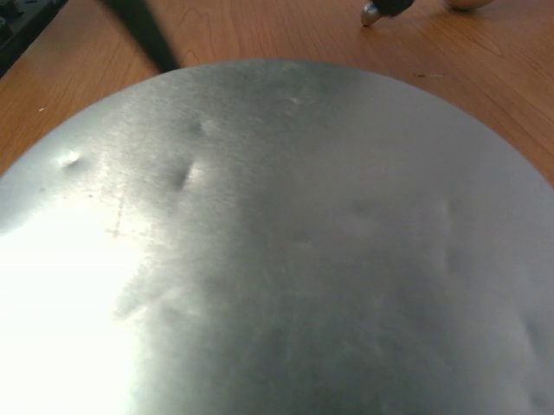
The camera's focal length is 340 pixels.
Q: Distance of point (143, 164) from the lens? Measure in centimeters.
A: about 5.2 cm
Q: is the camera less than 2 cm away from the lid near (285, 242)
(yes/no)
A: no
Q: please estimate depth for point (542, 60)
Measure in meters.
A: about 0.213 m
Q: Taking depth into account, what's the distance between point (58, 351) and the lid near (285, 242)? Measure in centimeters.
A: about 2.7 cm
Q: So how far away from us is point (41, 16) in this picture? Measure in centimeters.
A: about 28.6 cm
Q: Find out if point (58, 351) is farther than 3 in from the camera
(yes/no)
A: no
